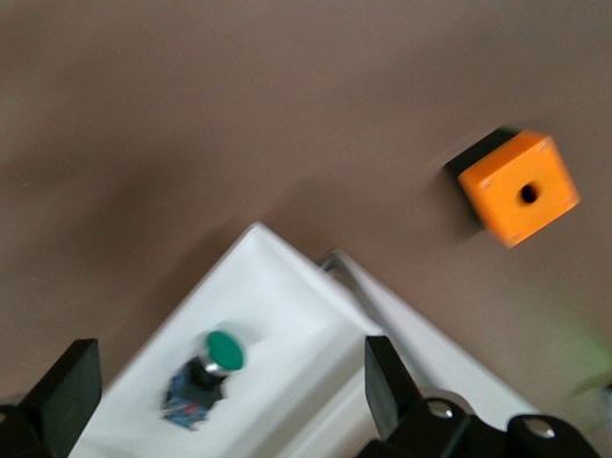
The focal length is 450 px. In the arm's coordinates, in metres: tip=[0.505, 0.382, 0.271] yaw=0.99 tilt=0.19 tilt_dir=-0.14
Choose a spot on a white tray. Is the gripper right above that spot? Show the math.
White tray: at (271, 307)
Going straight down, the gripper lands at: (224, 162)
Offset right in the picture ≈ 0.037 m
Offset up in the picture ≈ -0.117 m
Picture right, in the arm's axes = (cos(yaw), sin(yaw)) = (cos(0.99), sin(0.99)) = (0.549, 0.836)
Picture up, in the arm's axes = (-sin(yaw), cos(yaw)) = (-0.836, 0.549)
Move = offset right · picture right + offset up · picture up = 0.037 · (0.549, 0.836) + (-0.117) · (-0.836, 0.549) = (0.118, -0.033) m
New position = tip + move = (0.505, 0.382) + (0.118, -0.033) = (0.623, 0.349) m
Distance to move = √(0.118² + (-0.033)²) = 0.123 m
Lined up (within 0.02 m)? 0.123 ≥ 0.02, so no
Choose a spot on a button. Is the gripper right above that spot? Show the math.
Button: at (207, 366)
Going straight down, the gripper lands at: (224, 162)
Offset right in the picture ≈ -0.020 m
Offset up in the picture ≈ -0.139 m
Picture right, in the arm's axes = (cos(yaw), sin(yaw)) = (cos(0.99), sin(0.99)) = (0.549, 0.836)
Picture up, in the arm's axes = (-sin(yaw), cos(yaw)) = (-0.836, 0.549)
Move = offset right · picture right + offset up · picture up = -0.020 · (0.549, 0.836) + (-0.139) · (-0.836, 0.549) = (0.105, -0.093) m
New position = tip + move = (0.505, 0.382) + (0.105, -0.093) = (0.610, 0.289) m
Distance to move = √(0.105² + (-0.093)²) = 0.140 m
Lined up (within 0.02 m)? 0.140 ≥ 0.02, so no
